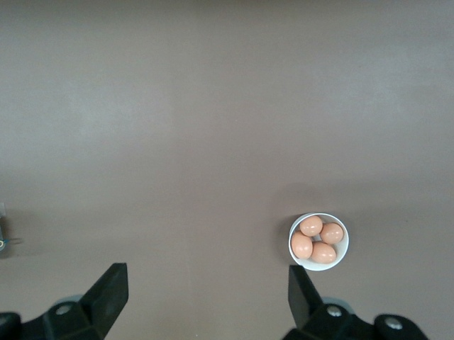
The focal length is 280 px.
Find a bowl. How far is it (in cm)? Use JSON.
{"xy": [341, 247], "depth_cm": 55.7}
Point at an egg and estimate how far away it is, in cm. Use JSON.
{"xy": [301, 244], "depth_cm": 54.0}
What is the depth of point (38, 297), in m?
0.60
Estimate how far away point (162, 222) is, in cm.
58.1
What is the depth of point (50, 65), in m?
0.54
